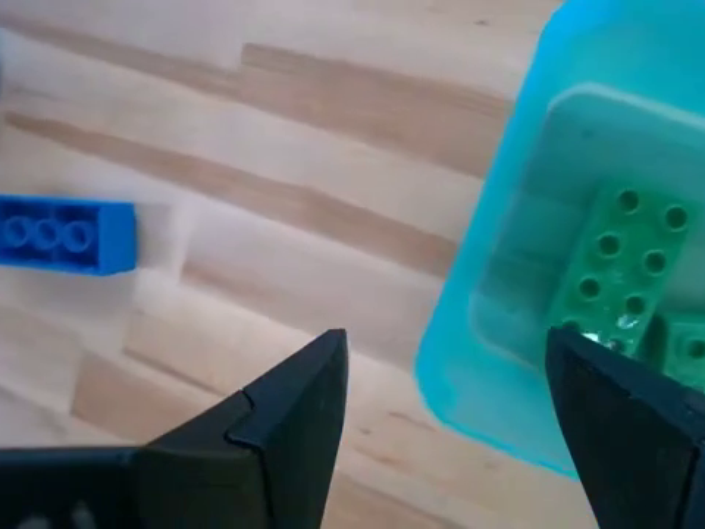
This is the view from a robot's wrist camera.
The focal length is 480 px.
- Less than 200 mm between the lens and point column 182, row 287?
- no
- How much distance separates the camera from point column 221, row 373?
- approx. 235 mm
- what depth is point column 359, row 256 at
- approx. 208 mm
- If you measured straight from point column 282, row 237 to point column 325, row 282 with a ruler, what would you get?
- approx. 28 mm
- Find the distance between point column 282, row 237 and the camera.
- approx. 218 mm
